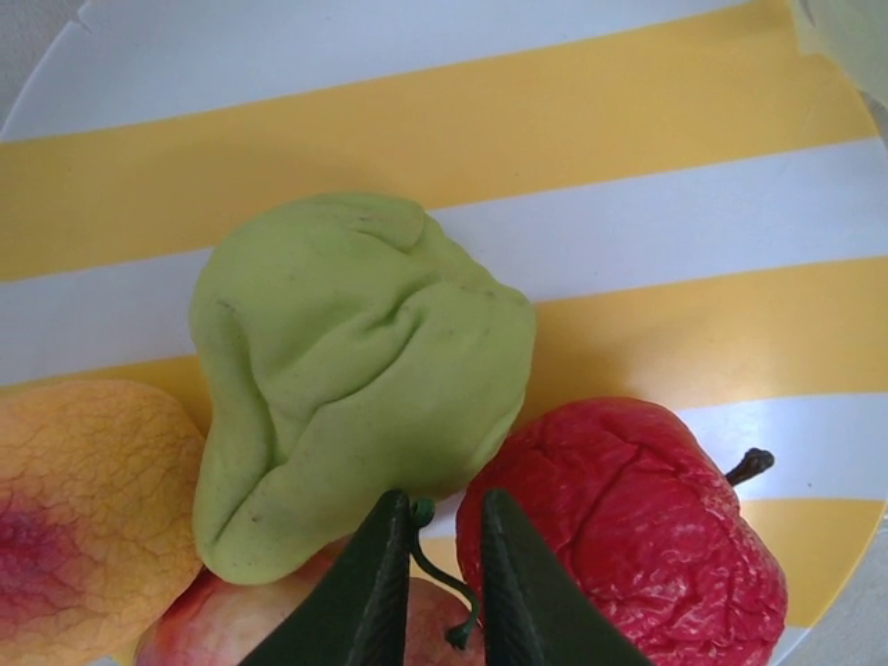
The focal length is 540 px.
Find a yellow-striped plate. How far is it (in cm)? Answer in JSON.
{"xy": [645, 163], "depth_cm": 13.5}
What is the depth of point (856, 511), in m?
0.143
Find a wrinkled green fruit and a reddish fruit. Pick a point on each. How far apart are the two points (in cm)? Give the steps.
Wrinkled green fruit: at (365, 353), depth ≈ 9.5 cm
Reddish fruit: at (612, 477), depth ≈ 9.9 cm
Offset in the image plane ≈ 5.0 cm
Depth offset = 9.9 - 9.5 = 0.4 cm
Straight-line distance = √(offset in the image plane² + depth offset²) = √(5.0² + 0.4²) = 5.0 cm
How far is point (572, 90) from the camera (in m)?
0.133
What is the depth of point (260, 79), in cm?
13.7
